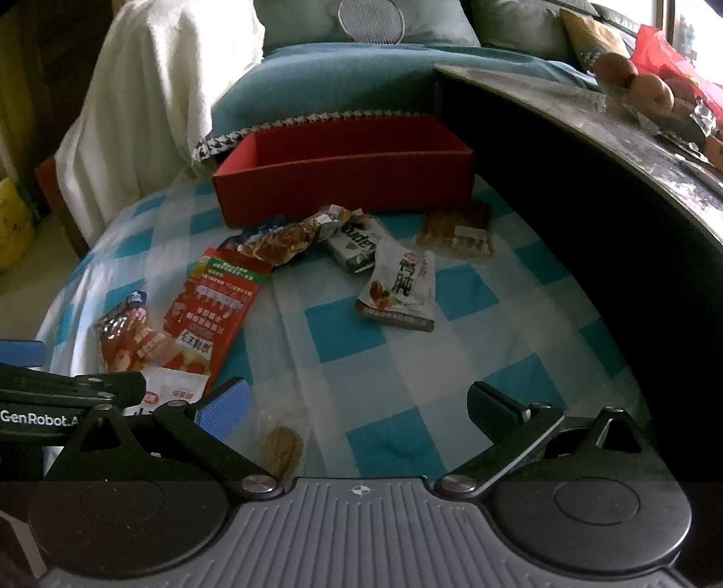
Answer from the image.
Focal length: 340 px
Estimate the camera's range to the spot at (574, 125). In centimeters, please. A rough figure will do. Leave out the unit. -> 23
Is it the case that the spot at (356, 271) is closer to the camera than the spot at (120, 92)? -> yes
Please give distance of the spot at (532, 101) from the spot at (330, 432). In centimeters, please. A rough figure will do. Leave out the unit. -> 37
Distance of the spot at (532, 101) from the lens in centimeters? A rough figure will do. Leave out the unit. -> 28
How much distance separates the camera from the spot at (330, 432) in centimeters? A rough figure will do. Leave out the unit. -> 22
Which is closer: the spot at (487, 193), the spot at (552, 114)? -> spot at (552, 114)
